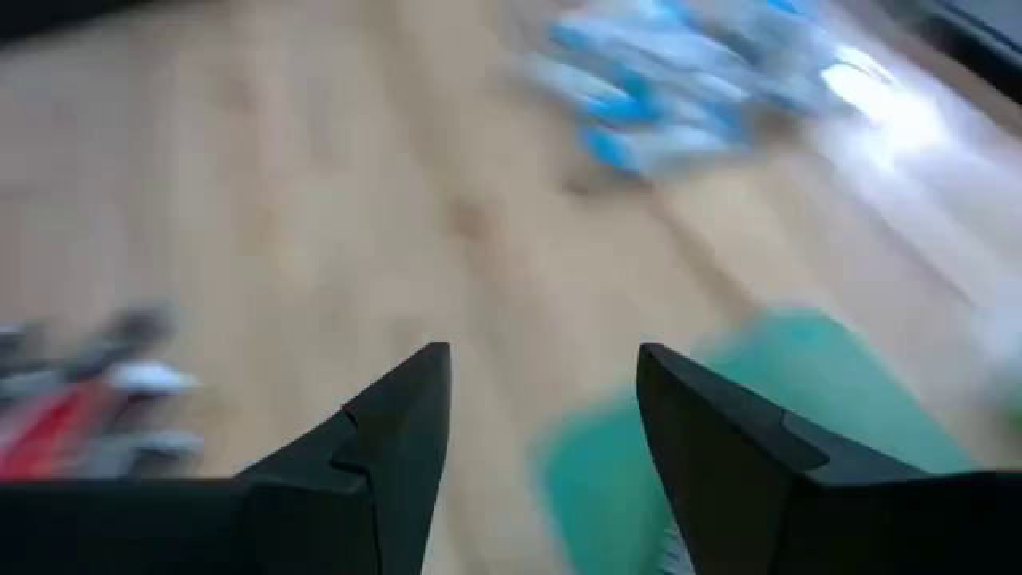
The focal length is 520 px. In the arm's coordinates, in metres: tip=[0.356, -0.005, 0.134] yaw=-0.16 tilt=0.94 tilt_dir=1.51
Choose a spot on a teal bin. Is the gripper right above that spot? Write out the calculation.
Teal bin: pixel (815, 371)
Spot straight below the gripper: (576, 502)
Offset right in the picture ≈ 0.097 m
Offset up in the picture ≈ 0.039 m
Picture right, in the arm's axes = (cos(yaw), sin(yaw)) = (cos(-0.16), sin(-0.16)) = (0.987, -0.159)
Picture up, in the arm's axes = (-sin(yaw), cos(yaw)) = (0.159, 0.987)
Move = offset right · picture right + offset up · picture up = 0.097 · (0.987, -0.159) + 0.039 · (0.159, 0.987) = (0.102, 0.023) m
Goal = tip + move = (0.356, -0.005) + (0.102, 0.023) = (0.458, 0.018) m
Distance to move = √(0.102² + 0.023²) = 0.105 m
Lined up (within 0.02 m)? 0.105 ≥ 0.02, so no
